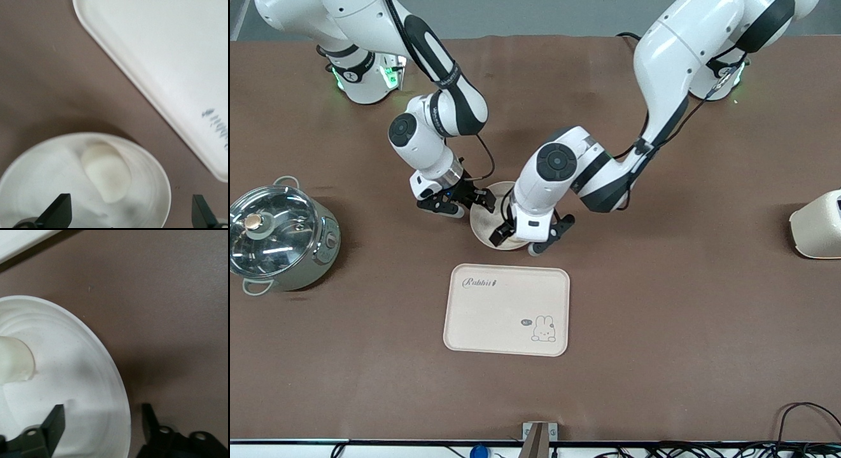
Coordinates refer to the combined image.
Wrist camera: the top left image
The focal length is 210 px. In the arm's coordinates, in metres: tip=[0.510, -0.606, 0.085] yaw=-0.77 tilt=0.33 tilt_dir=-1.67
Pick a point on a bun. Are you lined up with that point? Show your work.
Bun: pixel (106, 172)
Spot straight below the gripper: (121, 160)
Error right in the image ≈ -0.018 m
Error up in the image ≈ -0.012 m
Image right, in the arm's axes = (cos(yaw), sin(yaw)) = (cos(-0.77), sin(-0.77)) = (0.718, -0.696)
Image up, in the arm's axes = (-sin(yaw), cos(yaw)) = (0.696, 0.718)
Move = error right × image right + error up × image up = -0.018 × (0.718, -0.696) + (-0.012) × (0.696, 0.718) = (-0.021, 0.004) m
Target = tip + move = (0.510, -0.606) + (-0.021, 0.004) = (0.489, -0.602) m
Length of the move = √((-0.021)² + 0.004²) = 0.021 m
Lined up (within 0.02 m)? 0.021 ≥ 0.02, so no
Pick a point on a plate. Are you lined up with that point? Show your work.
Plate: pixel (148, 180)
Spot straight below the gripper: (121, 160)
Error right in the image ≈ 0.034 m
Error up in the image ≈ -0.037 m
Image right, in the arm's axes = (cos(yaw), sin(yaw)) = (cos(-0.77), sin(-0.77)) = (0.718, -0.696)
Image up, in the arm's axes = (-sin(yaw), cos(yaw)) = (0.696, 0.718)
Move = error right × image right + error up × image up = 0.034 × (0.718, -0.696) + (-0.037) × (0.696, 0.718) = (-0.001, -0.050) m
Target = tip + move = (0.510, -0.606) + (-0.001, -0.050) = (0.509, -0.656) m
Length of the move = √((-0.001)² + (-0.050)²) = 0.050 m
Lined up (within 0.02 m)? 0.050 ≥ 0.02, so no
